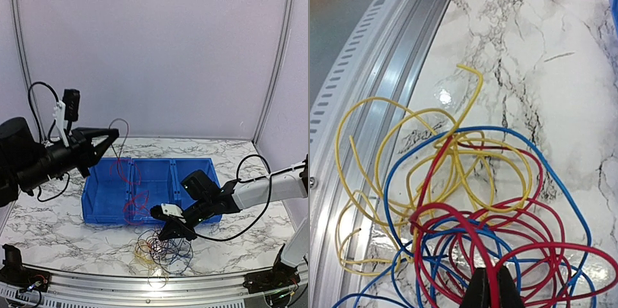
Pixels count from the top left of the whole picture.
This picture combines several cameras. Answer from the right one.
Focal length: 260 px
am i left of the metal rail at (366, 79)
(A) No
(B) Yes
(A) No
What vertical correction in the tool frame aligns the tool tip with the metal rail at (366, 79)?
(A) 0.04 metres down
(B) 0.04 metres up
(B) 0.04 metres up
How far ahead along the tool axis is the metal rail at (366, 79) from the TCP?
(A) 0.37 metres
(B) 0.18 metres
(C) 0.76 metres
(D) 0.09 metres
(B) 0.18 metres
